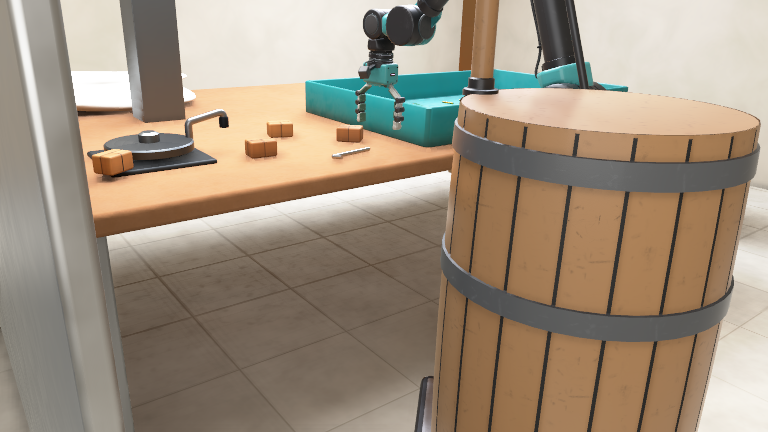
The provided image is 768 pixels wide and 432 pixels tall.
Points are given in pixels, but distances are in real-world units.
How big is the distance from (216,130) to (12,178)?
1392 mm

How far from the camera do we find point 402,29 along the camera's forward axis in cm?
136.9

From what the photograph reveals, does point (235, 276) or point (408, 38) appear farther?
point (235, 276)

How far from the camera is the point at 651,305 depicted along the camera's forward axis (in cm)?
64.6

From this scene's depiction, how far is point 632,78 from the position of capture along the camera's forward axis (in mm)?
4691

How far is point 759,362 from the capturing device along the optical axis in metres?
2.043

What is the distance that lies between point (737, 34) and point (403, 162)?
11.746 ft

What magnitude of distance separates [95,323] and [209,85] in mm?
4072

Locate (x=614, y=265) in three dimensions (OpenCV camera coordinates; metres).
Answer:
(0.248, 0.053, 0.634)

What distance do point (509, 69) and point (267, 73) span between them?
2424 millimetres

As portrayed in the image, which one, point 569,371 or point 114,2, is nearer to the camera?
point 569,371

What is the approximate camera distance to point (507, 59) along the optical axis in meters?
5.657

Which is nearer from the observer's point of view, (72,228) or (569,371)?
(72,228)

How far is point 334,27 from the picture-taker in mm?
4722

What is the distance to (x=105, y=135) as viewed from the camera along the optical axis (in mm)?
1802

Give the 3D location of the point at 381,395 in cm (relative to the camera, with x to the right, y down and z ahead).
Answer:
(-0.8, 55.5, 182.0)

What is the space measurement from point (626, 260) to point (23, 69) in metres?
0.568

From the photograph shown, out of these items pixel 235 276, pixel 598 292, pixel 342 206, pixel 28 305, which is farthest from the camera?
pixel 342 206

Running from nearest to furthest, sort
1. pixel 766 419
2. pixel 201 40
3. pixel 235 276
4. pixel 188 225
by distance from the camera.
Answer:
pixel 766 419, pixel 235 276, pixel 188 225, pixel 201 40

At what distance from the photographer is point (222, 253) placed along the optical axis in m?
2.815

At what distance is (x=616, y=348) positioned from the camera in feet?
2.171

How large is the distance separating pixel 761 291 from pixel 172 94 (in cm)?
254.7

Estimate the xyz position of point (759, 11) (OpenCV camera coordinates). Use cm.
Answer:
(249.0, -135.6, 390.3)
